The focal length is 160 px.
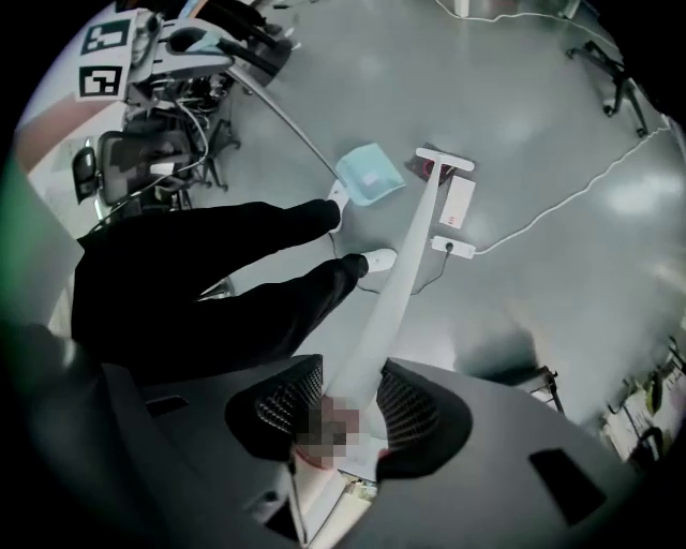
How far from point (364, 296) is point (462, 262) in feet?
1.720

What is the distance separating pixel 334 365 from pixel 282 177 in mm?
1410

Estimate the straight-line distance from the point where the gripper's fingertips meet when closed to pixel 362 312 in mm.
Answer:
853

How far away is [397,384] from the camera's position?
0.242 feet

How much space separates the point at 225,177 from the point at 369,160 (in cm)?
132.3

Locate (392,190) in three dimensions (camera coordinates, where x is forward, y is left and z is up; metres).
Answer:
(0.648, -0.202, 0.373)

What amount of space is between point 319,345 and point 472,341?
1.029 m

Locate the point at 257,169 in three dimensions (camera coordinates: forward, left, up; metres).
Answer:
(0.947, 0.632, 0.750)

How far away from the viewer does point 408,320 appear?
834mm

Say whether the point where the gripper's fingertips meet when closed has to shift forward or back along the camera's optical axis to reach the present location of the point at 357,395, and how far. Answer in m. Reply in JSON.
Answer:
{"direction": "back", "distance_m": 0.026}

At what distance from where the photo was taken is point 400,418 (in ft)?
0.215

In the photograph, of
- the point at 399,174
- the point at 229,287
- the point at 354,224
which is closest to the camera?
the point at 399,174

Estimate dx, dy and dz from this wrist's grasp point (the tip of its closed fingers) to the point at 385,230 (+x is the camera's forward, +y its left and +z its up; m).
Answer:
(0.635, -0.191, 0.269)

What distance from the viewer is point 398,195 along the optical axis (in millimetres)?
668

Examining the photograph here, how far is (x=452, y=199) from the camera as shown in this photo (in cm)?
57.3

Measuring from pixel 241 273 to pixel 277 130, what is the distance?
4.062 ft

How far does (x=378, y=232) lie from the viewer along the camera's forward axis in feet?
2.489

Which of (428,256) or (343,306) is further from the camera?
(343,306)

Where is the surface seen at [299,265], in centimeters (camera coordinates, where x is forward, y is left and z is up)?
(103.5, 30.8, 6.5)

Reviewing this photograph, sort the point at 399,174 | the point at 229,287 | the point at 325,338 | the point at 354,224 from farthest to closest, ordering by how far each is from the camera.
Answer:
the point at 229,287 > the point at 325,338 > the point at 354,224 > the point at 399,174

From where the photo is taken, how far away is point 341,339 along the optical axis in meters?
1.075

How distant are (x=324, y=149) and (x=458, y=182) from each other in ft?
2.211

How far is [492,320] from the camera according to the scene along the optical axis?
634 millimetres

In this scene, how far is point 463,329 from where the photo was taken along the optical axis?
716mm

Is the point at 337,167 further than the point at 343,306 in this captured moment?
No

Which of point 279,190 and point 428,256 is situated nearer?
point 428,256

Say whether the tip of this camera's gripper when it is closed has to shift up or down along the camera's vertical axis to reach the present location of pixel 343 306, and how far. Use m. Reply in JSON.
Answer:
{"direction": "down", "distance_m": 0.136}
